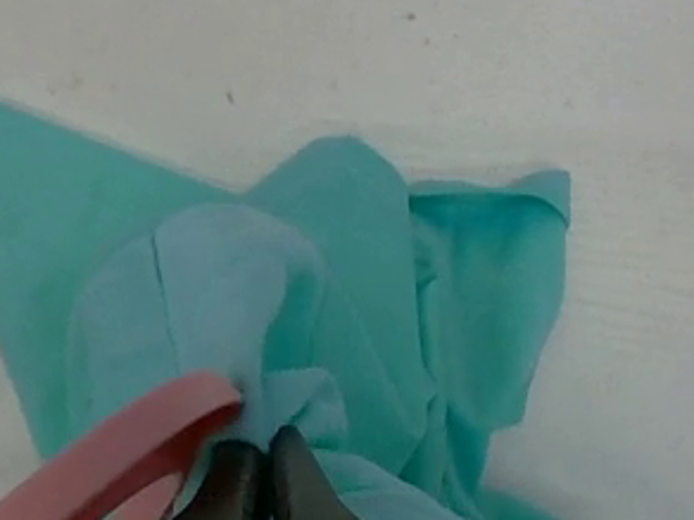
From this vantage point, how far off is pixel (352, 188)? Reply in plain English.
The distance from the camera to pixel (352, 188) is 0.348 m.
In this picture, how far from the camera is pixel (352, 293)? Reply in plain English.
Measured from the camera, pixel (352, 293) is 0.338 m away.
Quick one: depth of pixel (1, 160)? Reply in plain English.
The distance from the camera to pixel (1, 160) comes out to 0.352 m.
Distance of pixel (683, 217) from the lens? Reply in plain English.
The distance between the lens and pixel (683, 217) is 0.357 m.
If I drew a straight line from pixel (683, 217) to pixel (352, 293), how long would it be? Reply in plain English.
The distance of pixel (683, 217) from pixel (352, 293) is about 0.127 m.
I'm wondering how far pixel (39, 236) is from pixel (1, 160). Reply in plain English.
The 3D distance between pixel (1, 160) and pixel (39, 236) comes to 0.033 m.
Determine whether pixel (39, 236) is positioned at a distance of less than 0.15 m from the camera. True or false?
False
